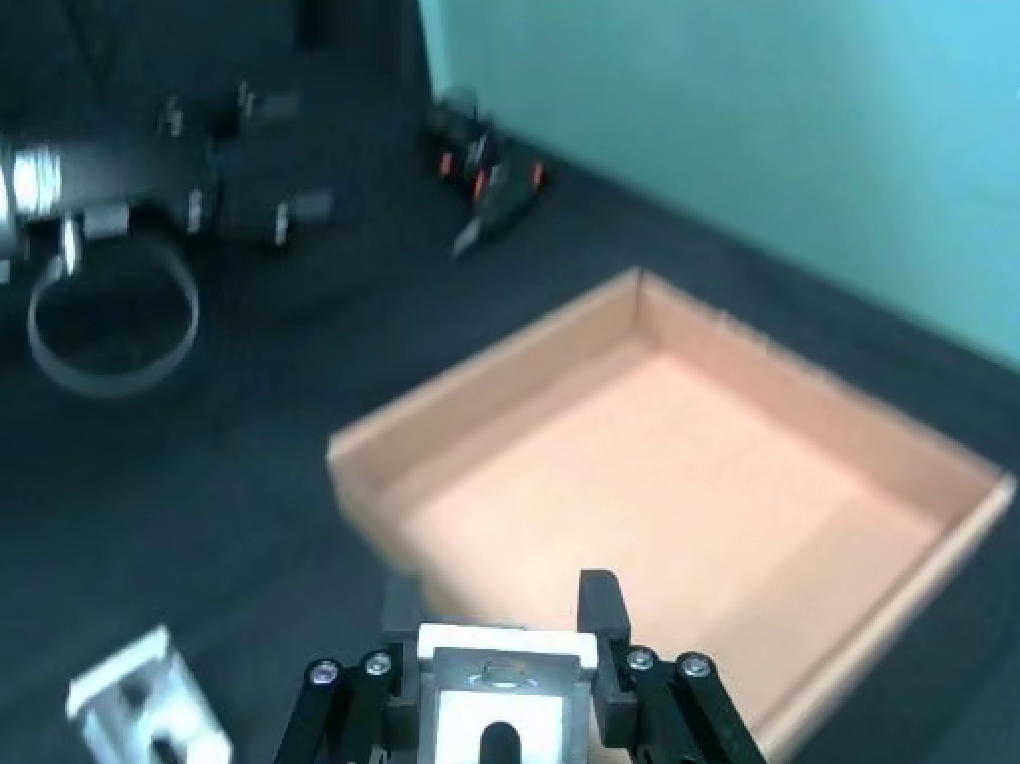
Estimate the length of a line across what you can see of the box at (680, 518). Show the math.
Physical size ≈ 20.9 cm
Edges: (434, 381), (895, 638)
Apparent size = √((895 - 434)² + (638 - 381)²) = 528 px
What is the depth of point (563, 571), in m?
0.34
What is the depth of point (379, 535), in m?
0.34
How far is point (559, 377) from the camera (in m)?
0.43
